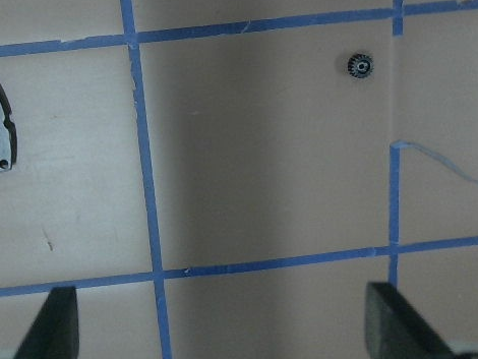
**How far ahead along the tool axis is the small black toothed bearing gear seen at (360,64) from the TCP? Answer in centimeters. Number only.**
28.6

**How far should you strafe to line up with the small black toothed bearing gear seen at (360,64)? Answer in centimeters.**
right: 15.0

**How much do I need to move up or down, in my own frame, to center the gripper on the small black toothed bearing gear seen at (360,64)? Answer in centimeters.**
up: 8.1

